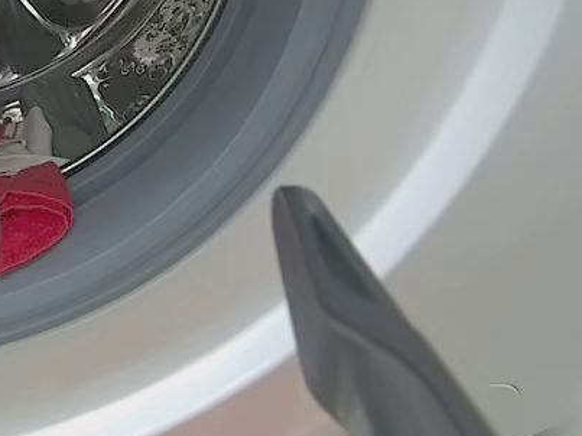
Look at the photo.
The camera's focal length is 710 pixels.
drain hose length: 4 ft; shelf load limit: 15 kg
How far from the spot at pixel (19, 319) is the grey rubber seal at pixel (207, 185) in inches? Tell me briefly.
Roughly 3.8 inches.
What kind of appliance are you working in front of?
I'm in front of a front-loading washing machine or dryer.
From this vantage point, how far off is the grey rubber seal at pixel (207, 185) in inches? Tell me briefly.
11.2 inches.
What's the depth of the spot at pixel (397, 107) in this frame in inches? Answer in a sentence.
The depth is 11.3 inches.
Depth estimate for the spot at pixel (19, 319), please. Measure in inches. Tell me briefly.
Roughly 11.1 inches.
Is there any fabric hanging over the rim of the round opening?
Yes, there is.
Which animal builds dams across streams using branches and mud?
The beaver
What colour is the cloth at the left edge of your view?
The cloth at the left edge is red.
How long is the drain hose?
4 ft
